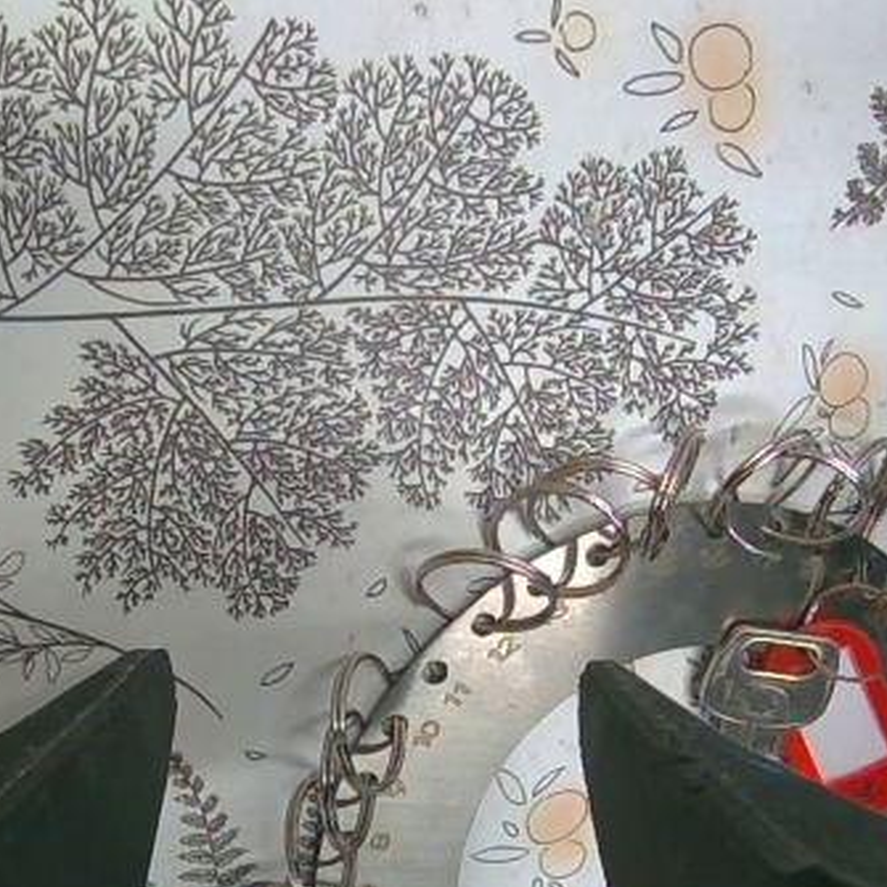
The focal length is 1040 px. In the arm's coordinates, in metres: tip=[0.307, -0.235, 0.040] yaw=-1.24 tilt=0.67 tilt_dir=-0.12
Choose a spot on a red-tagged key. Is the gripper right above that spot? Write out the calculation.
Red-tagged key: pixel (853, 750)
Spot straight below the gripper: (330, 629)
Offset right in the picture ≈ 0.103 m
Offset up in the picture ≈ -0.034 m
Picture right, in the arm's axes = (cos(yaw), sin(yaw)) = (cos(-1.24), sin(-1.24)) = (0.325, -0.946)
Picture up, in the arm's axes = (-sin(yaw), cos(yaw)) = (0.946, 0.325)
Move = offset right · picture right + offset up · picture up = 0.103 · (0.325, -0.946) + (-0.034) · (0.946, 0.325) = (0.001, -0.108) m
New position = tip + move = (0.307, -0.235) + (0.001, -0.108) = (0.308, -0.343) m
Distance to move = √(0.001² + (-0.108)²) = 0.108 m
Lined up (within 0.02 m)? 0.108 ≥ 0.02, so no
